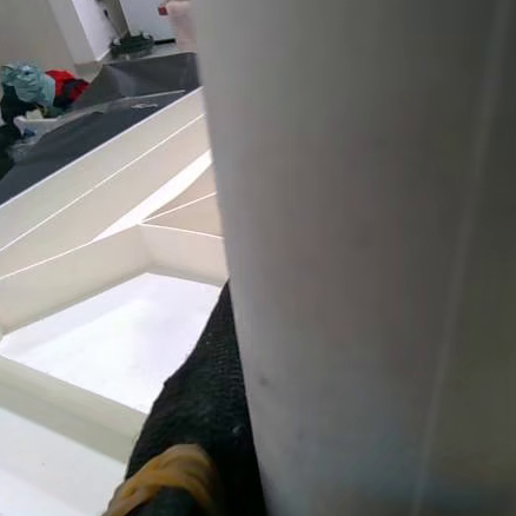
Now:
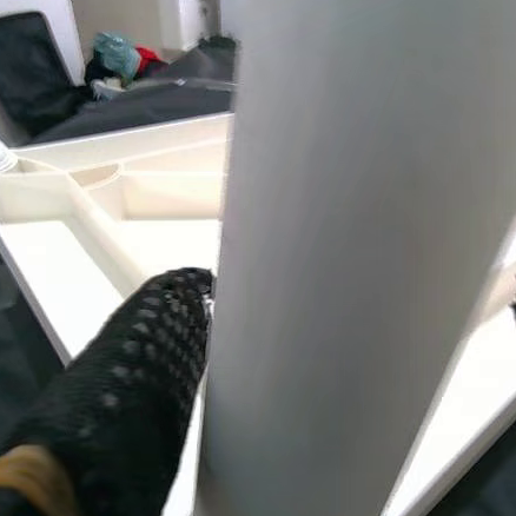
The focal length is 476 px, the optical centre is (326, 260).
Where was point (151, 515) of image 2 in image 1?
on the gripper
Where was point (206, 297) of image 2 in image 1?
moved
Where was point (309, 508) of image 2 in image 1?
out of view
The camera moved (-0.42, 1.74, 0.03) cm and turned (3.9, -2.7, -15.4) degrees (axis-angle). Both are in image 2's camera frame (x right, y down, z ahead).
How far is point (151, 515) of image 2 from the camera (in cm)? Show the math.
Same point in image 1: it moves with the camera, so can't triangulate
Estimated depth: about 6.7 cm
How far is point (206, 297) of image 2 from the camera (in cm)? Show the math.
Same point in image 1: it moved, so can't triangulate
Estimated depth: about 8.9 cm
